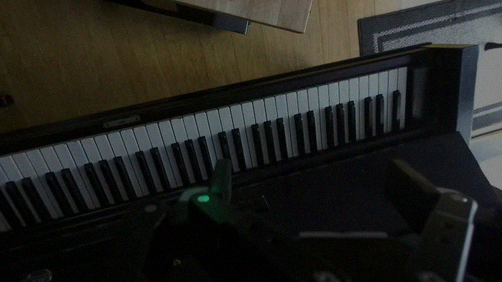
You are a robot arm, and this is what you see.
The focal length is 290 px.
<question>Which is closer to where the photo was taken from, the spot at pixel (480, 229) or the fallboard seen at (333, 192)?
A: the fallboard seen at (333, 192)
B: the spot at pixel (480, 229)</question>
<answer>B</answer>
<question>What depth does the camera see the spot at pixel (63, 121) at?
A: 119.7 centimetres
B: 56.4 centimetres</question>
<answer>B</answer>
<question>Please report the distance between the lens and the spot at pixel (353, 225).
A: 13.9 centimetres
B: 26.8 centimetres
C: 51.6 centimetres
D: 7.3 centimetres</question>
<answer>C</answer>
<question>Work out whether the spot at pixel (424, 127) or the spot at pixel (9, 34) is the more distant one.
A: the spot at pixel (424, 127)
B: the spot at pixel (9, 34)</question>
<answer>B</answer>
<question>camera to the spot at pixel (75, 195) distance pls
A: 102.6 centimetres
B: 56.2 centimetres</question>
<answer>B</answer>
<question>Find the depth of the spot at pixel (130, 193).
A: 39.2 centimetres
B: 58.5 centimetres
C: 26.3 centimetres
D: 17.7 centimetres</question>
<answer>B</answer>
